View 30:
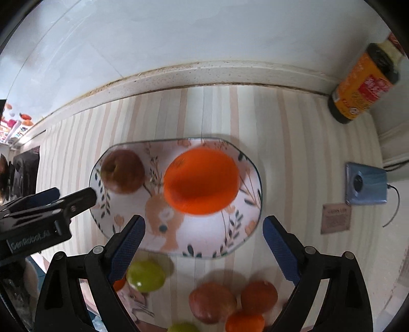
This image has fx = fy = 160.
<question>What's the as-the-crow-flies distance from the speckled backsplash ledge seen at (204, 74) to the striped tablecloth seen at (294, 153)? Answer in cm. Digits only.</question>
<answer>18.9</answer>
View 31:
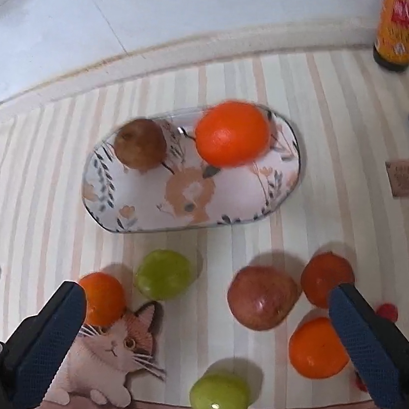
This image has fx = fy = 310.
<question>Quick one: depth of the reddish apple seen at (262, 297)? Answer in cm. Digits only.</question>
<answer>26.4</answer>
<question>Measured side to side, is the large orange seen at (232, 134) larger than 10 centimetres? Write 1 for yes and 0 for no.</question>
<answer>0</answer>
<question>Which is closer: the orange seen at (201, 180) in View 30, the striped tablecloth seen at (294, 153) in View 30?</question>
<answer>orange</answer>
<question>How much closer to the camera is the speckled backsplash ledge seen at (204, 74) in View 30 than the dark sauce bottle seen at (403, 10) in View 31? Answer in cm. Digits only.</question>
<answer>4.2</answer>
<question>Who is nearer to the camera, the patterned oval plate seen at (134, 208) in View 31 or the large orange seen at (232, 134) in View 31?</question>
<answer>large orange</answer>
